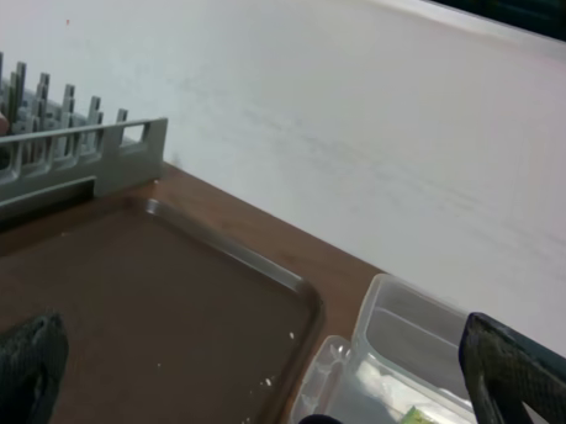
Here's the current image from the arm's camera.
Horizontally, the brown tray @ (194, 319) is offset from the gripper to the left.
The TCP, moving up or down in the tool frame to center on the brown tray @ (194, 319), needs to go 193 mm down.
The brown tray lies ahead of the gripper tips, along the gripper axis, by 229 mm.
